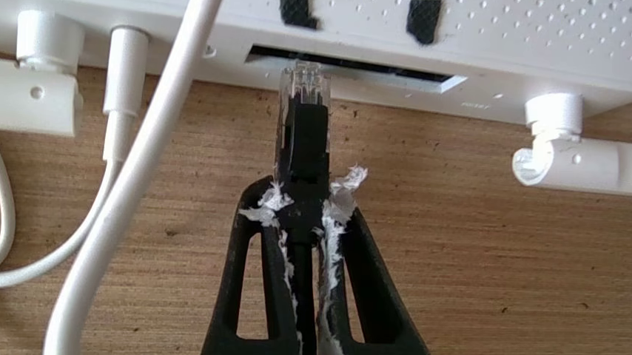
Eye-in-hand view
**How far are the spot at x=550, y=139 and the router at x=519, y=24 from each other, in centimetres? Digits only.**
3.4

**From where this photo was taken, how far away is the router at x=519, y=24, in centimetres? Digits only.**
13.5

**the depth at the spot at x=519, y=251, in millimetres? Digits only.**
171

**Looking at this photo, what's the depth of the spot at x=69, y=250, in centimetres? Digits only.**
10.2

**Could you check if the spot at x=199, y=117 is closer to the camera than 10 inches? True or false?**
True

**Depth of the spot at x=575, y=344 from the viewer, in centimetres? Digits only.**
17.2

